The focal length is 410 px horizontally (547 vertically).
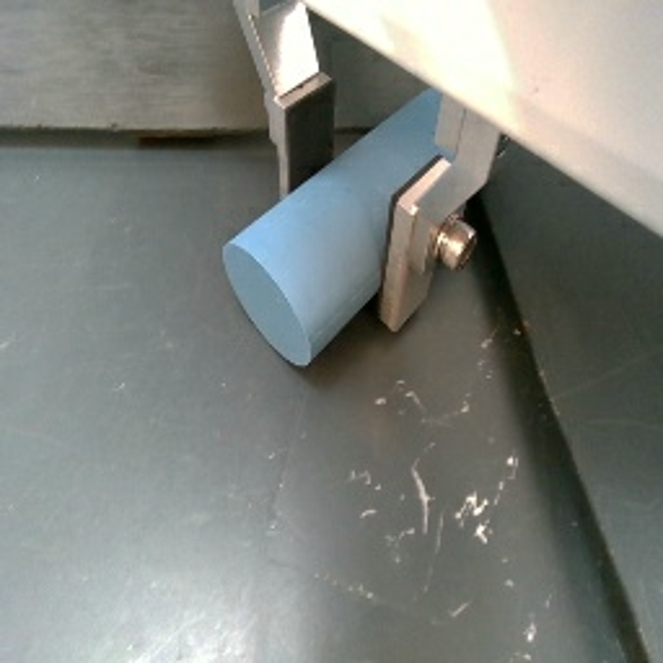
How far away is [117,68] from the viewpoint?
18.1 centimetres

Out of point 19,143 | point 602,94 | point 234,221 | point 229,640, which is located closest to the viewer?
point 602,94

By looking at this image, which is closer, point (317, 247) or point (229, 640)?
point (229, 640)

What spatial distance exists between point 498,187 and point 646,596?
0.368 feet

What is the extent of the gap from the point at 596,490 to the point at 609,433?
0.46 inches

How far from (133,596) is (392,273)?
96 mm

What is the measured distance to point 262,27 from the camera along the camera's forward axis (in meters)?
0.12

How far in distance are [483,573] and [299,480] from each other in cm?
5.2

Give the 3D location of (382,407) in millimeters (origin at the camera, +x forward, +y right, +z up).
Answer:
(127, 18, -17)

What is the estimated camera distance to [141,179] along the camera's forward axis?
0.18m

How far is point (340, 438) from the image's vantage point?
0.12 meters

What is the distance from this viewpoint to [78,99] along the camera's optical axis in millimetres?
183

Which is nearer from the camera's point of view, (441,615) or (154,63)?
(441,615)

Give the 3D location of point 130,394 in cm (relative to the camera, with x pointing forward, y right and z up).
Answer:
(12.7, -6.1, -1.4)

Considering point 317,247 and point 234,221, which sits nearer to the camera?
point 317,247

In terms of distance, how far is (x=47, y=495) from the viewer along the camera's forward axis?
110 millimetres

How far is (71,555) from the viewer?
10.3 cm

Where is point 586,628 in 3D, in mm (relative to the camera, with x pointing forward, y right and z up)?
(99, 65, -54)

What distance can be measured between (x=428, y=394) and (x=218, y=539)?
0.07m

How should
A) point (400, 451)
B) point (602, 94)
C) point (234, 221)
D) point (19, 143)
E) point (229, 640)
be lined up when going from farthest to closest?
point (19, 143) > point (234, 221) > point (400, 451) > point (229, 640) > point (602, 94)

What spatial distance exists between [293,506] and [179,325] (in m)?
0.06

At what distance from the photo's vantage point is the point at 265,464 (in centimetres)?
11.7

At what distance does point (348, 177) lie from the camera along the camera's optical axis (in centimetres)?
13.6
